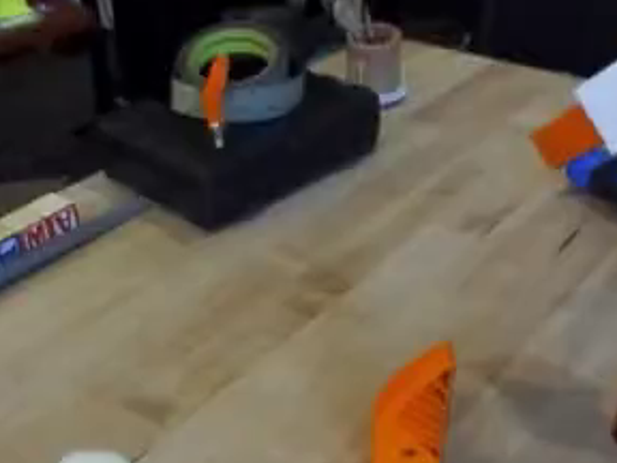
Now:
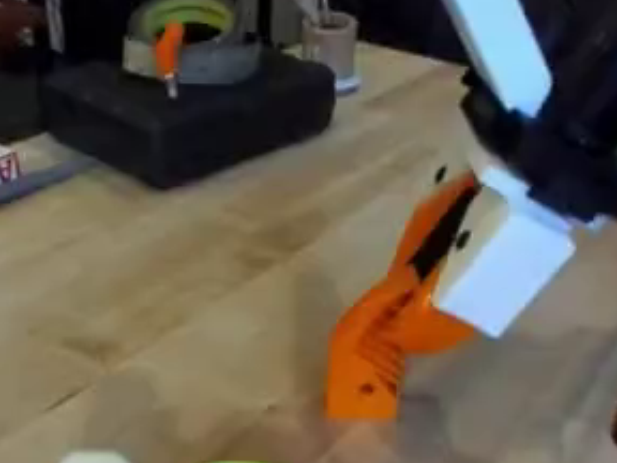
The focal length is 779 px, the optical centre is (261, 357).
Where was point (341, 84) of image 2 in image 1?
[386, 99]
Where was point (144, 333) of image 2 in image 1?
[199, 390]
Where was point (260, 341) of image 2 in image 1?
[308, 396]
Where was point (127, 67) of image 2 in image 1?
[175, 108]
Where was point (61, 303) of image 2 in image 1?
[121, 361]
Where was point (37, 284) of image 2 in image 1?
[99, 340]
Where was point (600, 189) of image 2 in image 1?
moved
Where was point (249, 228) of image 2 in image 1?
[297, 269]
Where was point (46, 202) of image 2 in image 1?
[104, 250]
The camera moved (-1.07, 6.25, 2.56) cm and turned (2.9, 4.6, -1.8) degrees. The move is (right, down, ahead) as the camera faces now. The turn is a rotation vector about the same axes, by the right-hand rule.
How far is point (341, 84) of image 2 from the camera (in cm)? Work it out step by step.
In image 1: (386, 99)
Lens distortion: small
With the camera's turn undone = (386, 99) rotated by (-2.9, -4.6, 1.8) degrees = (328, 147)
Disparity in y = 147 - 84 = 63 px
Pixels from centre = 147 - 357 = -210 px
Depth = (focal length * move down - pixels from centre * move ahead) / disparity = (779 * 6.25 - (-210) * 2.56) / 63 = (4868.75 - (-537.6)) / 63 = 5406.35 / 63 = 85.8 cm
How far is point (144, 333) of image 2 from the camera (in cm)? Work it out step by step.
In image 1: (199, 390)
Lens distortion: small
With the camera's turn undone = (199, 390) rotated by (-2.9, -4.6, 1.8) degrees = (134, 427)
Disparity in y = 427 - 333 = 94 px
Pixels from centre = 427 - 357 = 70 px
Depth = (focal length * move down - pixels from centre * move ahead) / disparity = (779 * 6.25 - 70 * 2.56) / 94 = (4868.75 - 179.2) / 94 = 4689.55 / 94 = 49.9 cm
